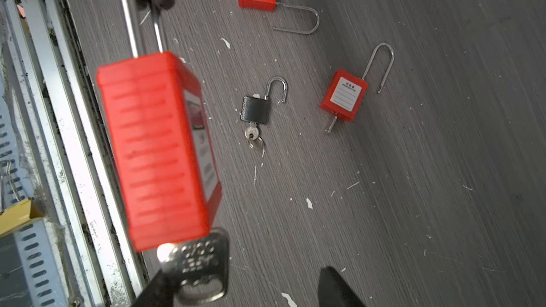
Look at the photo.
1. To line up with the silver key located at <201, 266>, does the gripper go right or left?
left
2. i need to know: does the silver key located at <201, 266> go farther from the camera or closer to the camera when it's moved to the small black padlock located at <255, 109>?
farther
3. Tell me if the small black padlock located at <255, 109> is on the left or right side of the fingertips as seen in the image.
right
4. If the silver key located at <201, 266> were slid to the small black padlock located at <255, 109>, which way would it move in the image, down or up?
up
